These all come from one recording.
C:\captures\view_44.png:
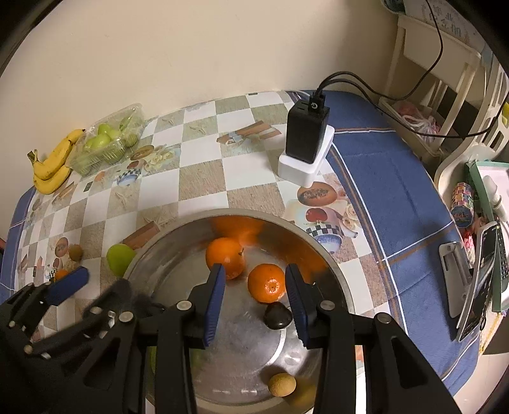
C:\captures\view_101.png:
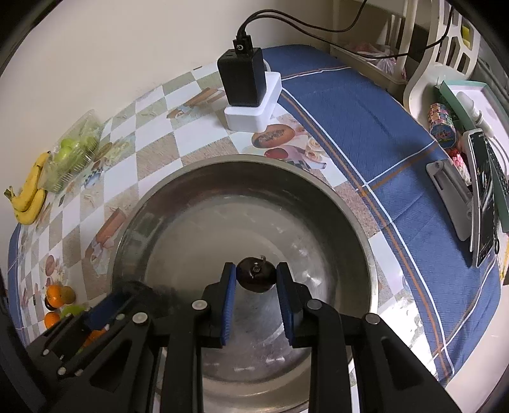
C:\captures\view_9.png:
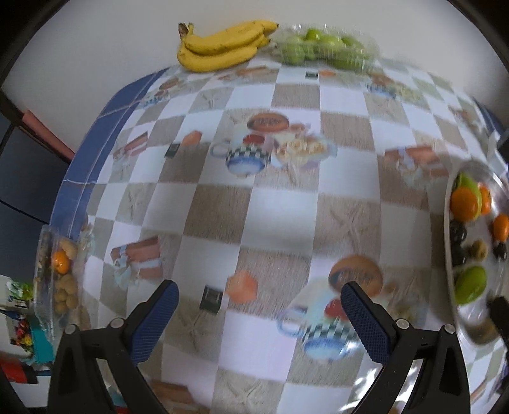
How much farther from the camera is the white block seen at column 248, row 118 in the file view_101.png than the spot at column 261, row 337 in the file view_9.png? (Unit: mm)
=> 53 millimetres
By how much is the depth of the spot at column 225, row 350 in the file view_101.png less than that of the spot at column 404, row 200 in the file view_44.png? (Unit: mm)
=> 84 millimetres
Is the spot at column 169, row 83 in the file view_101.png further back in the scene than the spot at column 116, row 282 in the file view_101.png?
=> Yes
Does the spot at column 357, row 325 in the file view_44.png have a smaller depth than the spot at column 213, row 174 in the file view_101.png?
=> Yes
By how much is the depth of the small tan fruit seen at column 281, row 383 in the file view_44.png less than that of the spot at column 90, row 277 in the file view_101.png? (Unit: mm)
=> 57 millimetres
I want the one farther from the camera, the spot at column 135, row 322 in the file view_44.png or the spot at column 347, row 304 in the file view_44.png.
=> The spot at column 347, row 304 in the file view_44.png
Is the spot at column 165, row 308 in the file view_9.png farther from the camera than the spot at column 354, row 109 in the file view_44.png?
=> No
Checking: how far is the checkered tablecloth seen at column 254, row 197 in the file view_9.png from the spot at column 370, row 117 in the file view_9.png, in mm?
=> 190 millimetres
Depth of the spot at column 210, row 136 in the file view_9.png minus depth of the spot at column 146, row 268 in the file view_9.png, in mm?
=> 38 millimetres
